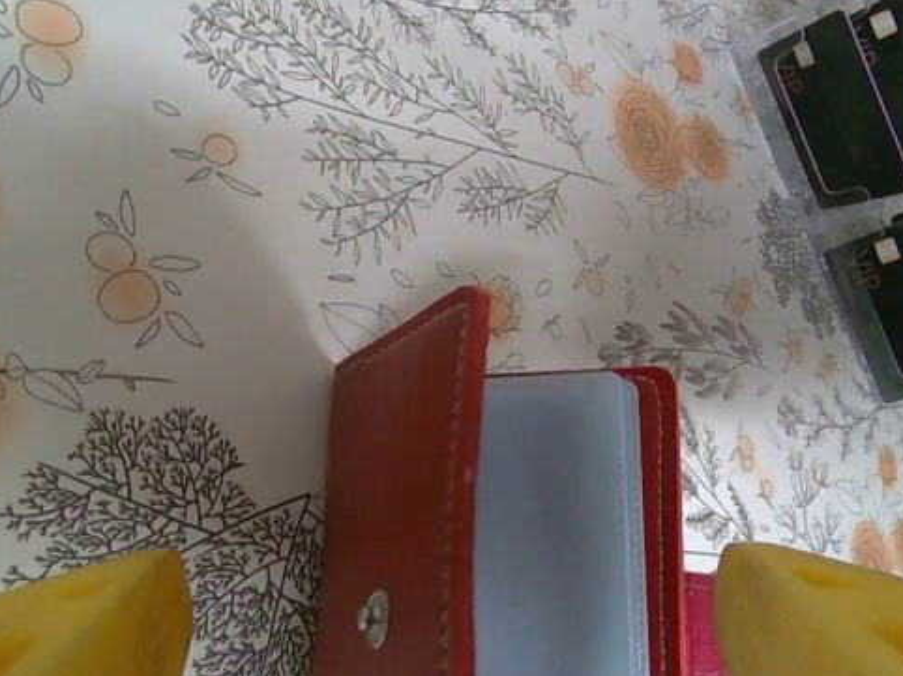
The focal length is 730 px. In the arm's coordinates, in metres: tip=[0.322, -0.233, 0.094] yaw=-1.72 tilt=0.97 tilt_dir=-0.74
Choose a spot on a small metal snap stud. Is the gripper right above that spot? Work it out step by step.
Small metal snap stud: at (373, 617)
Spot straight below the gripper: (214, 565)
Offset right in the image ≈ 0.016 m
Offset up in the image ≈ -0.009 m
Image right, in the arm's axes = (cos(yaw), sin(yaw)) = (cos(-1.72), sin(-1.72)) = (-0.149, -0.989)
Image up, in the arm's axes = (-sin(yaw), cos(yaw)) = (0.989, -0.149)
Move = offset right × image right + offset up × image up = 0.016 × (-0.149, -0.989) + (-0.009) × (0.989, -0.149) = (-0.011, -0.014) m
Target = tip + move = (0.322, -0.233) + (-0.011, -0.014) = (0.311, -0.247) m
Length of the move = √((-0.011)² + (-0.014)²) = 0.018 m
Lined up (within 0.02 m)? 0.018 < 0.02, so yes
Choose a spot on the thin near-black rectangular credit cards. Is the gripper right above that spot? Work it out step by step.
Thin near-black rectangular credit cards: at (836, 107)
Spot straight below the gripper: (214, 565)
Offset right in the image ≈ 0.261 m
Offset up in the image ≈ 0.191 m
Image right, in the arm's axes = (cos(yaw), sin(yaw)) = (cos(-1.72), sin(-1.72)) = (-0.149, -0.989)
Image up, in the arm's axes = (-sin(yaw), cos(yaw)) = (0.989, -0.149)
Move = offset right × image right + offset up × image up = 0.261 × (-0.149, -0.989) + 0.191 × (0.989, -0.149) = (0.150, -0.287) m
Target = tip + move = (0.322, -0.233) + (0.150, -0.287) = (0.472, -0.520) m
Length of the move = √(0.150² + (-0.287)²) = 0.324 m
Lined up (within 0.02 m)? 0.324 ≥ 0.02, so no
